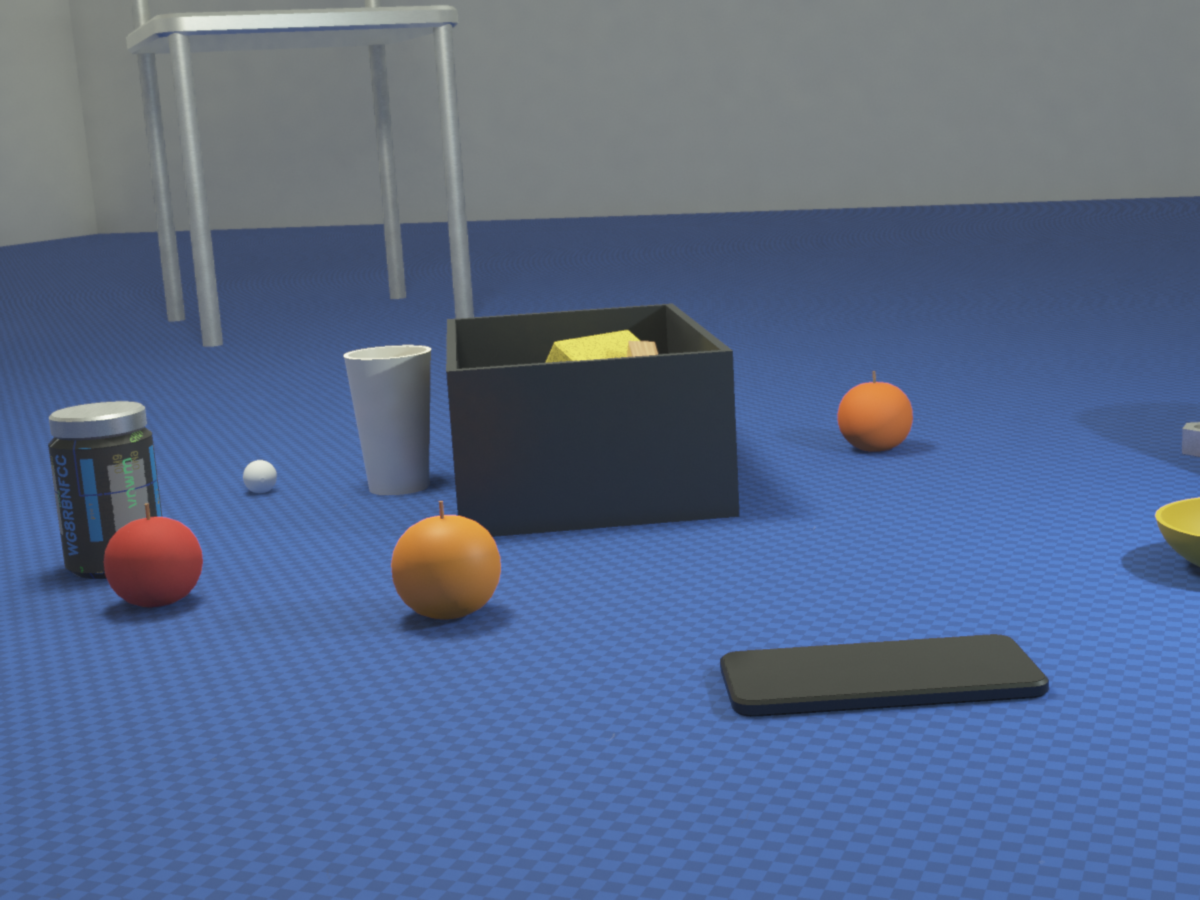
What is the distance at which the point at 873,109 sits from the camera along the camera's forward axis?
4.280m

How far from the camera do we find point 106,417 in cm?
101.6

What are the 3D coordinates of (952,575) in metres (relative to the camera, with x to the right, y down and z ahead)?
(0.214, 0.076, 0.934)

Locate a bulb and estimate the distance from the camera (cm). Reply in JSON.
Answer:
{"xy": [260, 476], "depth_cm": 124.7}

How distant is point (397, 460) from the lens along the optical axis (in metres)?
1.220

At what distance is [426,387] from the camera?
4.014ft

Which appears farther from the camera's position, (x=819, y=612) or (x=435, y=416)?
(x=435, y=416)

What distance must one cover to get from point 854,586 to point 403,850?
1.285 feet

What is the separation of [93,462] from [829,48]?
3598mm

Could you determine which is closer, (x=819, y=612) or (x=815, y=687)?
(x=815, y=687)

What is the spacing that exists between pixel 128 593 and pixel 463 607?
0.717 ft

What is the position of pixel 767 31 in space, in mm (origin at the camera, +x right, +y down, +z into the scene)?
(473, -1182, 4345)

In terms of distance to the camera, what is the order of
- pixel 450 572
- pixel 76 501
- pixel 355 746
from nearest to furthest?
pixel 355 746 < pixel 450 572 < pixel 76 501

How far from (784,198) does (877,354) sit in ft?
8.959

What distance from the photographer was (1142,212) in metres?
3.589

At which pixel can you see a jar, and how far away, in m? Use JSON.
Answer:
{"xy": [100, 478], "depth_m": 1.018}

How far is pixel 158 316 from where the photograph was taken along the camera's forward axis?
262.8cm

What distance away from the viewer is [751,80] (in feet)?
14.409

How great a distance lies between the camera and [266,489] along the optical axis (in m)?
1.254
